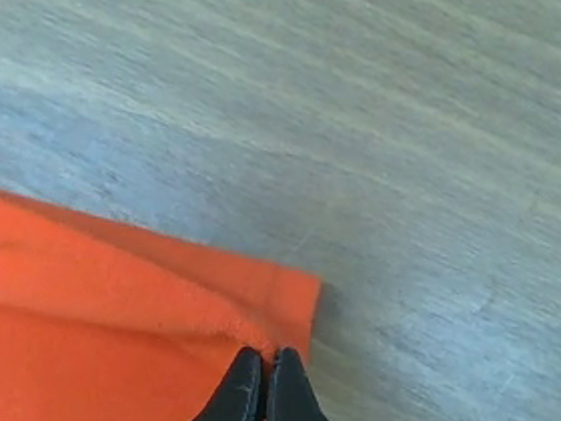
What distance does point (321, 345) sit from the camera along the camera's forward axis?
21.2 cm

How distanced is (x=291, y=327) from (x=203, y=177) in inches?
1.91

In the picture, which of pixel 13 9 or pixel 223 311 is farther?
pixel 13 9

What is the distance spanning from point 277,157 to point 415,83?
0.043m

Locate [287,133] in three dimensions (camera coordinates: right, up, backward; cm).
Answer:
(0.2, 2.1, -22.0)

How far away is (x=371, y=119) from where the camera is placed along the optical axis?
21.9 centimetres

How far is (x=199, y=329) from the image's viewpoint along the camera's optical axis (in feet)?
0.662

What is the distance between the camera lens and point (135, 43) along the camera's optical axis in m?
0.226

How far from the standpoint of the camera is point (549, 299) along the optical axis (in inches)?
8.24

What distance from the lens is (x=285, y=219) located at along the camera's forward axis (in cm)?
21.7

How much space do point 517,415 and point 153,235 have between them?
0.363ft

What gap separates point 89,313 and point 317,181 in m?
0.071

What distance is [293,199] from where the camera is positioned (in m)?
0.218

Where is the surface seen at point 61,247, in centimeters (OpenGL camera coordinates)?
(-5.9, -1.0, -21.2)

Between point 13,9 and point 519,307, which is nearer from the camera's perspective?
point 519,307

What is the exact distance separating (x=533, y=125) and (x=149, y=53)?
0.109m

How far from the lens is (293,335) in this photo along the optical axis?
0.209 meters

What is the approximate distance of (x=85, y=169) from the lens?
0.223 metres

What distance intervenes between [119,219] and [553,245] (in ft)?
0.392

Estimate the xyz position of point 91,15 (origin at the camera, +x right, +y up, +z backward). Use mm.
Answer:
(-54, 55, -228)
